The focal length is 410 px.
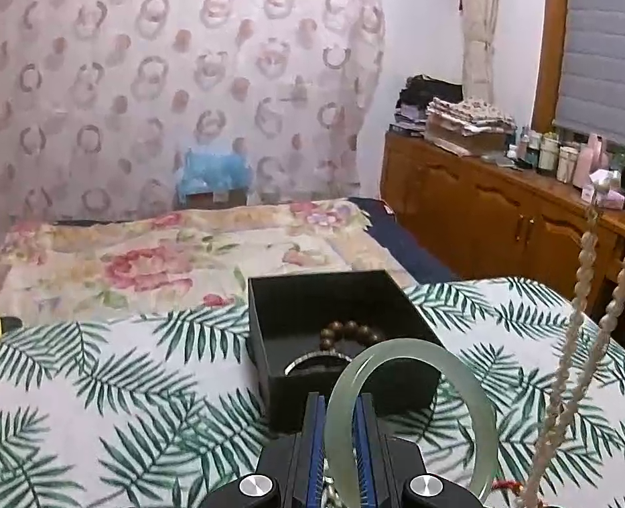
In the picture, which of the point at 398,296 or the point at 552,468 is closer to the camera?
the point at 552,468

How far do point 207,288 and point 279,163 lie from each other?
131.0 centimetres

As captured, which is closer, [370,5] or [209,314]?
[209,314]

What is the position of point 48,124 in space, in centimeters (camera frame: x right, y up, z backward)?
(-131.9, 68.5, -168.8)

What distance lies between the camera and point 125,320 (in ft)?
1.239

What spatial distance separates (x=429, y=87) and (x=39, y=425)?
2.224 metres

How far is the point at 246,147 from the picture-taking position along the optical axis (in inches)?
83.52

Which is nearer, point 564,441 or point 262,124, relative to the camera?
point 564,441

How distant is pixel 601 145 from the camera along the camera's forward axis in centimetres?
127.9

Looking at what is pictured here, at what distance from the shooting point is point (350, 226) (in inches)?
58.01

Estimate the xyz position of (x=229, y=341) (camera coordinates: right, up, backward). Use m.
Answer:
(-0.076, -0.078, -0.363)

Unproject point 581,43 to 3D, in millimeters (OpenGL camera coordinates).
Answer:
(1236, 1057, -1467)

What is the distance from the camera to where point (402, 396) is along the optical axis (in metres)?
0.282

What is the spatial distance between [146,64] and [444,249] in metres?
1.736

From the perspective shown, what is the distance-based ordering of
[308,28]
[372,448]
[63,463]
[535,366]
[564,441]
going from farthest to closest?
1. [308,28]
2. [535,366]
3. [564,441]
4. [63,463]
5. [372,448]

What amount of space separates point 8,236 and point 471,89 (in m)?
2.232

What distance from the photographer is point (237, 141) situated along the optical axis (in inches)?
82.67

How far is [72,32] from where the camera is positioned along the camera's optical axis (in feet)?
5.109

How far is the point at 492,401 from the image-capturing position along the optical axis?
0.303m

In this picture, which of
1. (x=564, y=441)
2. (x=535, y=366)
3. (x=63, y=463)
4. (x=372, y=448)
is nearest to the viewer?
(x=372, y=448)

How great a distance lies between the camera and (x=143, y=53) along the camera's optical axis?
1.748 meters

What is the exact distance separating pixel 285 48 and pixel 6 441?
212.5 cm

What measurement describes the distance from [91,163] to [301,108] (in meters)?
1.130
